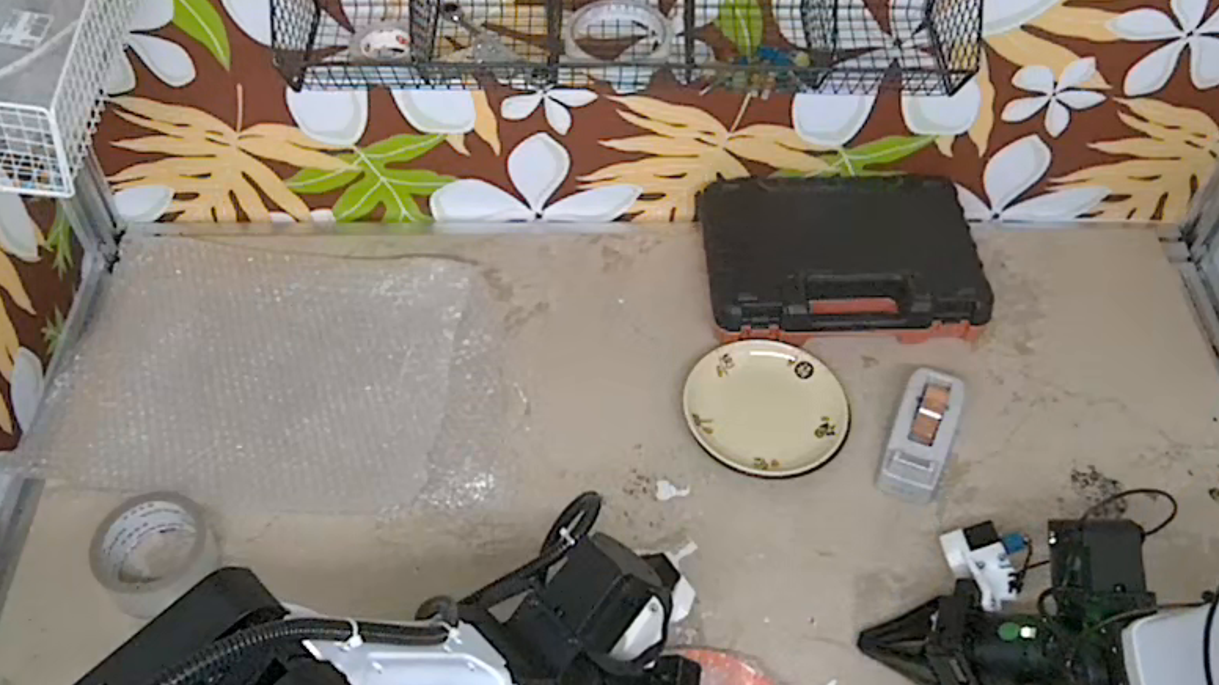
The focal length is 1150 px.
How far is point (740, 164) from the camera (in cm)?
120.4
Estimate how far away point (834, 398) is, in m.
1.066
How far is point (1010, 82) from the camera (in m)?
1.131
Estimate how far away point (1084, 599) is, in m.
0.795
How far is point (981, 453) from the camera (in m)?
1.050
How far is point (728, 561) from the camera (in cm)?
98.8
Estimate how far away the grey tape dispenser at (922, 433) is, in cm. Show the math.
Physical size ≈ 12.3 cm
Endpoints: (903, 497), (941, 369)
Size in pixels = √((941 − 903)² + (497 − 369)²) = 134 px
Depth = focal length × physical size / size in pixels = 1150 × 12.3 / 134 = 105.6 cm
